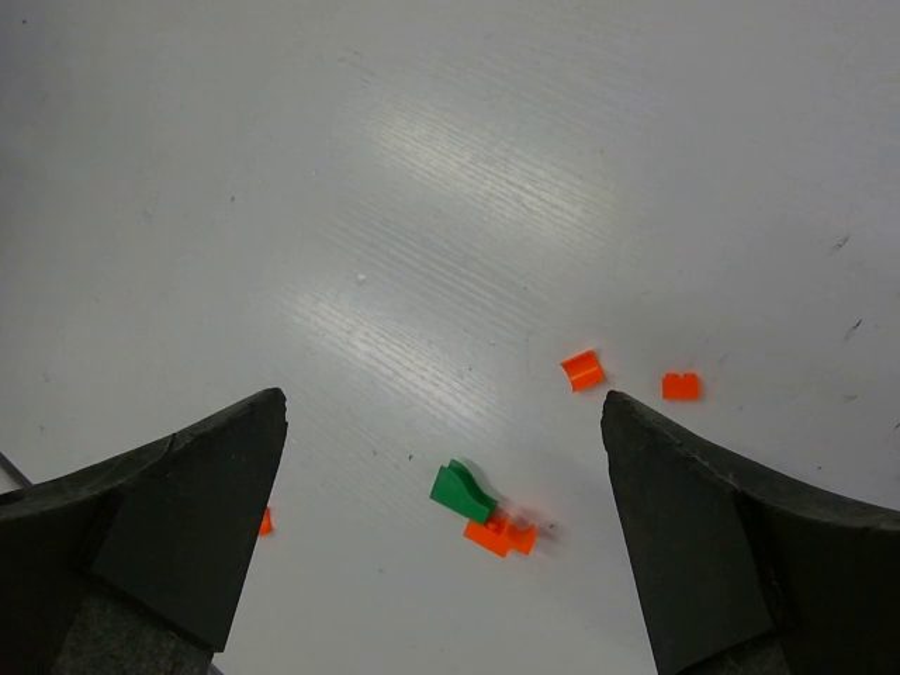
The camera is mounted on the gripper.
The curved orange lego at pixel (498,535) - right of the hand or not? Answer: yes
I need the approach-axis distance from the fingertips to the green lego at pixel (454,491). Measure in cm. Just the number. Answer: 3.8
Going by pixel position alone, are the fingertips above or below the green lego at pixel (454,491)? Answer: above
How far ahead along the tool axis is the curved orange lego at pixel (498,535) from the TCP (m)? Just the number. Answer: 0.017
